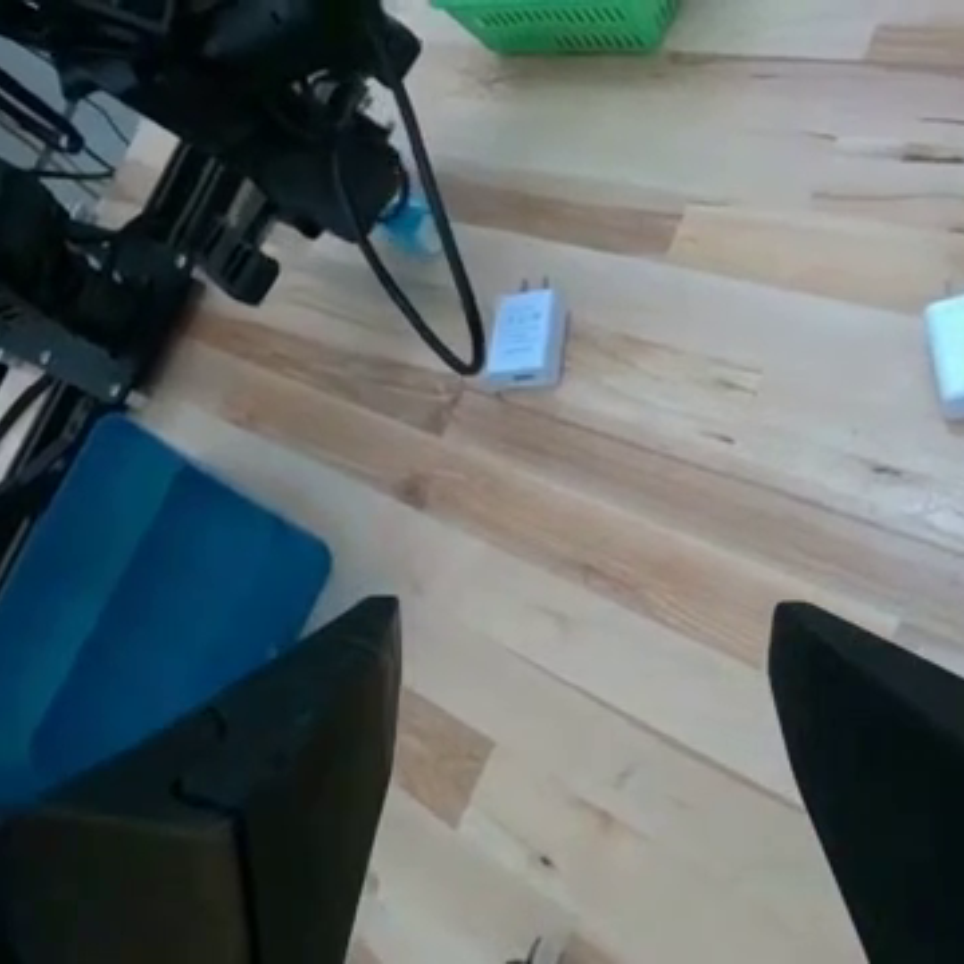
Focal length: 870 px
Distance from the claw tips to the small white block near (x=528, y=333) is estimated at 0.374 m.
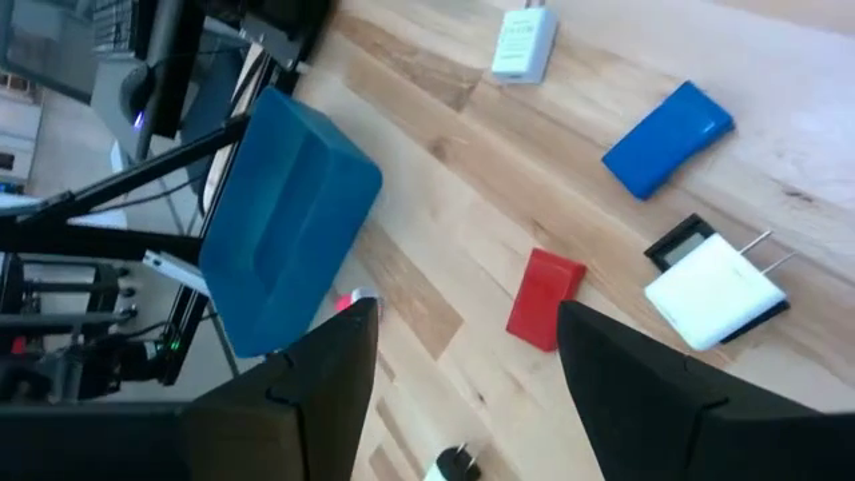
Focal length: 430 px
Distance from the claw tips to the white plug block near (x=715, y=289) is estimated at 0.156 m.
